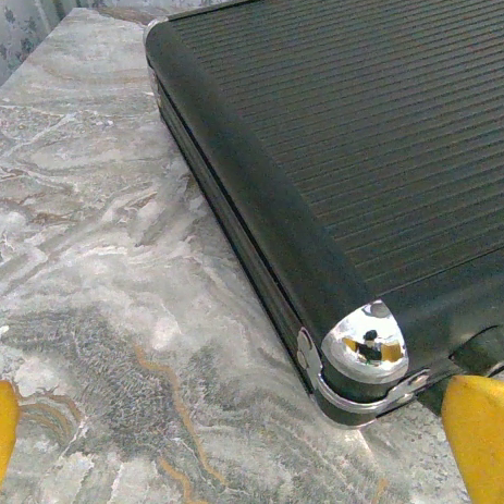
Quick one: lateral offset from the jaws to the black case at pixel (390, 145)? right: 0.06 meters
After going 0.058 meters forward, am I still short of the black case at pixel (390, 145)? yes
